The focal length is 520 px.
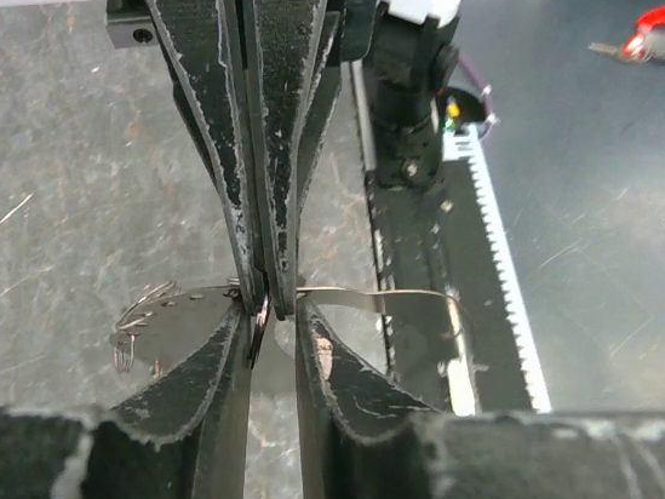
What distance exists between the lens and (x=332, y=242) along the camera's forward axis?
1.744 feet

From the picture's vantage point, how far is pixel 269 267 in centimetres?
12.1

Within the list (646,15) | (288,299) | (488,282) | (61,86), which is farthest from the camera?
(646,15)

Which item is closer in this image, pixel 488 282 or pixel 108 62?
pixel 488 282

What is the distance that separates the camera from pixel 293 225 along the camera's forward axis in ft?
0.387

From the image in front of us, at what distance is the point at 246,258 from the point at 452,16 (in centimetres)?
42.2

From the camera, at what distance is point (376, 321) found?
0.493 m

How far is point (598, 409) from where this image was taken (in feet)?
1.504

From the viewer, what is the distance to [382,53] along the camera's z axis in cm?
49.5

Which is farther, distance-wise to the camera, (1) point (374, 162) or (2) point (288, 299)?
(1) point (374, 162)

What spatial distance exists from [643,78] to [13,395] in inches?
30.07

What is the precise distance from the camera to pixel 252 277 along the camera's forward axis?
12.2 centimetres

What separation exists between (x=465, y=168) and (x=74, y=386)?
44.8 cm

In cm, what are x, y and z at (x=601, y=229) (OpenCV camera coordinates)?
(26.5, -2.0, 54.8)

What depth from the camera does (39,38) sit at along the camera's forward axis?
2.224 feet

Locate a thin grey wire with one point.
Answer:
(388,294)

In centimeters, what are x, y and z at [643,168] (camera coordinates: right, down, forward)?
(32.7, -8.5, 58.6)

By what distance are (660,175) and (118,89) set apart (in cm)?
62.7
